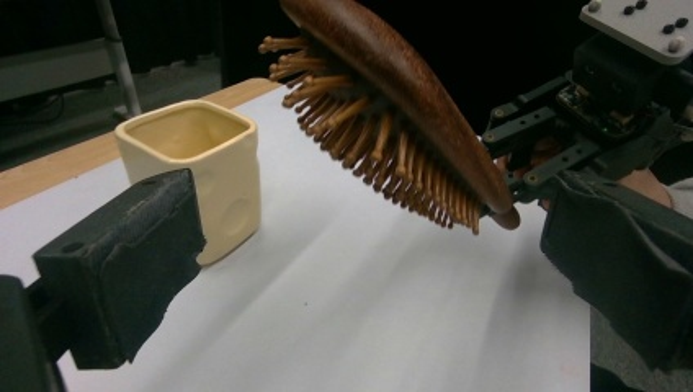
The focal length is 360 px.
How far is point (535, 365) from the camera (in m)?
0.264
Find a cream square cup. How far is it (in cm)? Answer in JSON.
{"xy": [192, 134], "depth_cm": 31.6}
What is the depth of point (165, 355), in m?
0.242
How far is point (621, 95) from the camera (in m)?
0.190
